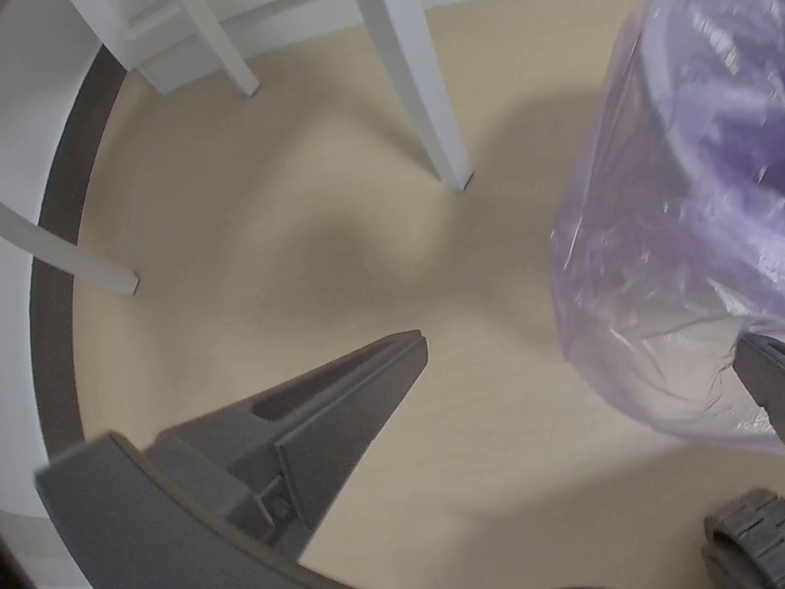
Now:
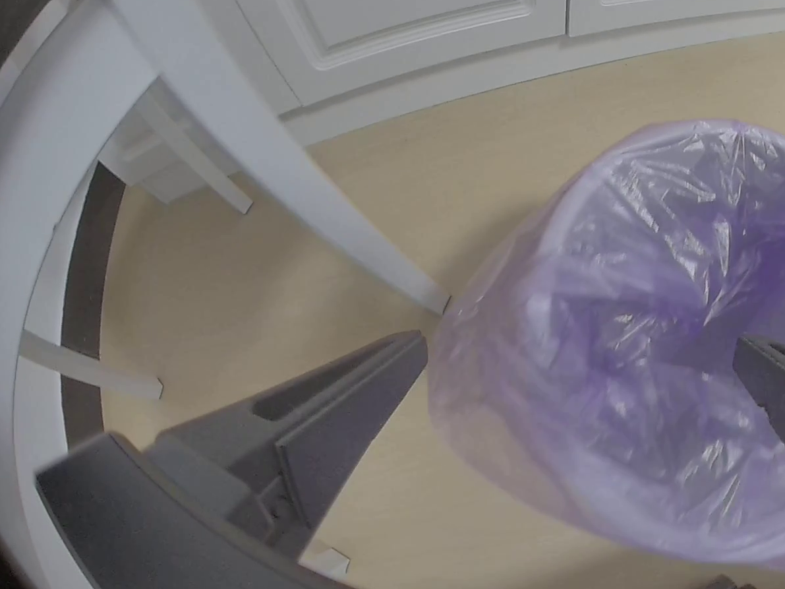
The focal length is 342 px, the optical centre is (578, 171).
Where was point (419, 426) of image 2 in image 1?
[427, 310]
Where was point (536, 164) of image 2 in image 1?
[567, 61]
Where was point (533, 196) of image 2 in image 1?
[563, 88]
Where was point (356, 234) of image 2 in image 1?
[414, 29]
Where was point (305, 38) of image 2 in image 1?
out of view
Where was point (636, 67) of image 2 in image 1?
out of view
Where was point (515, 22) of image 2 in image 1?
out of view
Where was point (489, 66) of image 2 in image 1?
out of view
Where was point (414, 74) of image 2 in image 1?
out of view
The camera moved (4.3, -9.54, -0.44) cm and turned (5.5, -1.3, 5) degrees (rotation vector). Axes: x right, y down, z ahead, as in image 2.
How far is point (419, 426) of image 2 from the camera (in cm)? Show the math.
Match in image 1: (427, 310)
Lens distortion: too large to triangulate
Estimated depth ≈ 28.1 cm
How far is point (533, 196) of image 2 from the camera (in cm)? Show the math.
Match in image 1: (563, 88)
Lens distortion: small
Without the rotation = (563, 88) rotated by (-5.5, 1.3, -5) degrees = (565, 123)
Disparity in y = 123 − 196 = -73 px
Pixels from centre = 123 − 171 = -48 px
Depth = (focal length × move down − pixels from centre × move ahead) ÷ disparity = (342 × (-9.54) − (-48) × (-0.44)) ÷ (-73) = (-3262.68 − 21.12) ÷ (-73) = -3283.8 ÷ (-73) = 45.0 cm
